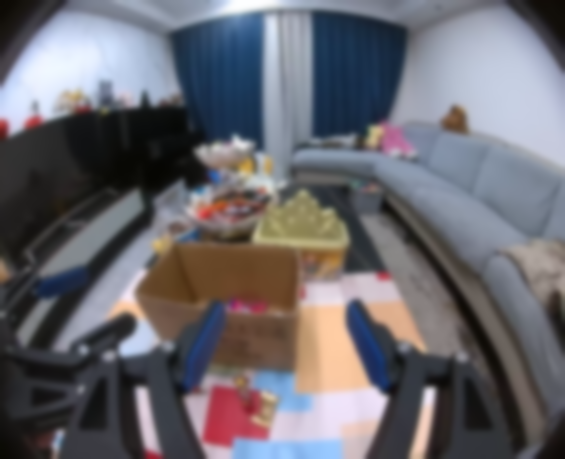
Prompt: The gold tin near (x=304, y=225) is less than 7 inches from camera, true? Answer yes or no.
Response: No

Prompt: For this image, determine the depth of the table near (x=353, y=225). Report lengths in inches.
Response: 28.6 inches

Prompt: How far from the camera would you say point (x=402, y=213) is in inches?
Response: 53.5 inches

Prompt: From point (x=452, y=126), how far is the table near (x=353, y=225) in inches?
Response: 68.8 inches

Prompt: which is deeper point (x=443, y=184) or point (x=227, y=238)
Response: Point (x=443, y=184)

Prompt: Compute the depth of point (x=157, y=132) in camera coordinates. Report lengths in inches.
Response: 69.8 inches

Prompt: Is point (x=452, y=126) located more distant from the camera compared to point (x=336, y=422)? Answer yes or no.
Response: Yes

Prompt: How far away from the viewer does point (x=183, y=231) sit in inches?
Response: 18.9 inches

